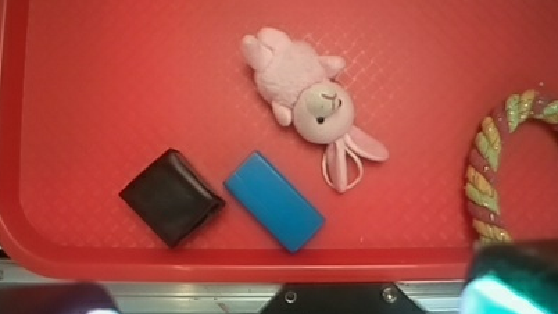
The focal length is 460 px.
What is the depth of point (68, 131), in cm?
29.2
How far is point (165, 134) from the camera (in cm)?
29.4
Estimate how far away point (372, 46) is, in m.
0.30
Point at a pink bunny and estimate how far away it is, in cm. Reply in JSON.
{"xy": [293, 78], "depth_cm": 27.0}
